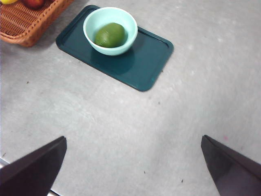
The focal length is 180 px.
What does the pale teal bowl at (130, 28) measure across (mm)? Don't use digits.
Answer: one hundred nineteen millimetres
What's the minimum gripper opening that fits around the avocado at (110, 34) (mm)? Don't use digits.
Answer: sixty-five millimetres
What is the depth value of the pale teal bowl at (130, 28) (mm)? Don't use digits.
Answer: four hundred thirty-eight millimetres
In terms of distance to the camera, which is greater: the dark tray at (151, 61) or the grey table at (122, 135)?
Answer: the dark tray
